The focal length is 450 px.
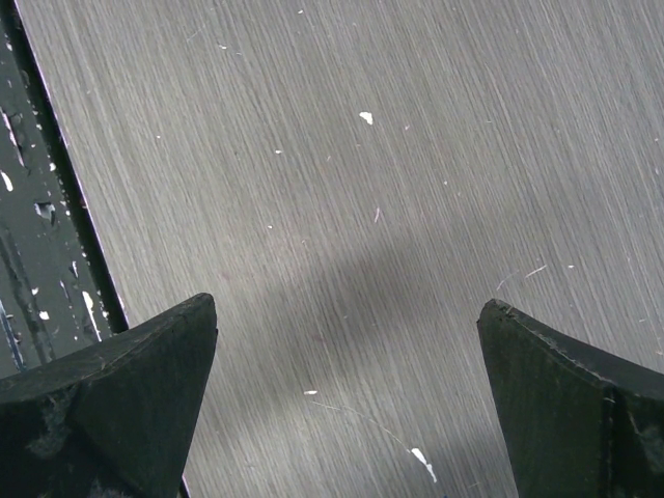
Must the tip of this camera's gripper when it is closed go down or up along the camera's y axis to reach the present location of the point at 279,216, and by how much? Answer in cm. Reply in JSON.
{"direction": "up", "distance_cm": 4.1}

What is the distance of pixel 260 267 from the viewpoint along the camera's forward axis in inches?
11.59

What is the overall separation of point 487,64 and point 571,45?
0.201ft

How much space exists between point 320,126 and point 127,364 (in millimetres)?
232

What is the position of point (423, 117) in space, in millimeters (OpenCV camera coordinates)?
(62, -88, 297)

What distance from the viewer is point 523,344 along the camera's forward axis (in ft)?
0.359

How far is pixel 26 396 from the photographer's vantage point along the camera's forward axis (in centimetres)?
7.0

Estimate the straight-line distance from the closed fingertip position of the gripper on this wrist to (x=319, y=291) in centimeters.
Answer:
14.6

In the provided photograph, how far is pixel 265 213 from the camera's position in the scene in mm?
295

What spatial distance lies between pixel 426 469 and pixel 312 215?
0.184 metres

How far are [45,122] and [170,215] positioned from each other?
101 mm

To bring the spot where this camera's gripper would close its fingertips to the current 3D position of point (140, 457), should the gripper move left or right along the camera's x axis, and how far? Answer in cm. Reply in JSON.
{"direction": "left", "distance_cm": 4.7}

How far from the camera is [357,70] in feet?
0.978

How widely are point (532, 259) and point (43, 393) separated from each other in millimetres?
288

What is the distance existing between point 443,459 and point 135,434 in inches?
9.76

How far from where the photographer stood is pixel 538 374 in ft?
0.329

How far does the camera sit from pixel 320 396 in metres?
0.292

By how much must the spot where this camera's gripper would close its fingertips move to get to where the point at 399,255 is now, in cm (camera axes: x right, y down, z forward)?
(4.0, -1.5, 14.6)

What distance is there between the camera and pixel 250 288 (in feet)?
0.964

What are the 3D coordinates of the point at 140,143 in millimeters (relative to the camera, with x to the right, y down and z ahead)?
(-123, -68, 296)

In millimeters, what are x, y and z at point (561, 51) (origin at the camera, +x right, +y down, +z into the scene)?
(158, -136, 299)

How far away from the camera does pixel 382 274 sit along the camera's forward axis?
0.967 feet
